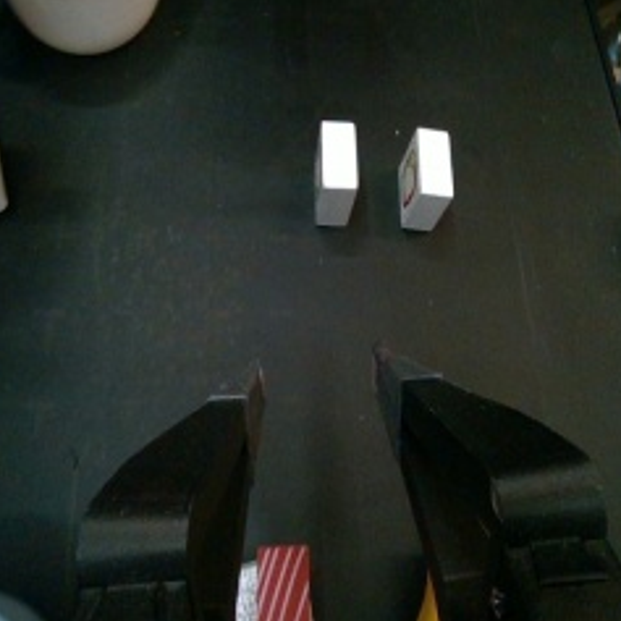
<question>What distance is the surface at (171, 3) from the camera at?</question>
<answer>Roughly 313 millimeters.</answer>
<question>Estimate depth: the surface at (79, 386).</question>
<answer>Roughly 246 millimeters.</answer>
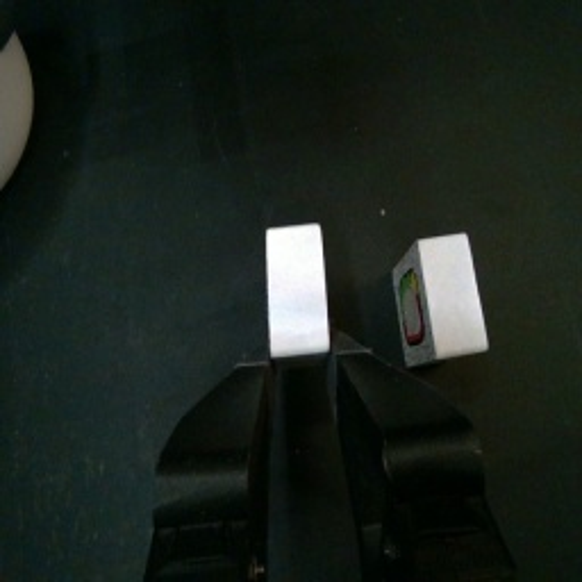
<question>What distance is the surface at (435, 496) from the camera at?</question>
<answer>Roughly 71 millimeters.</answer>
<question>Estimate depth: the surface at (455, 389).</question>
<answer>Roughly 179 millimeters.</answer>
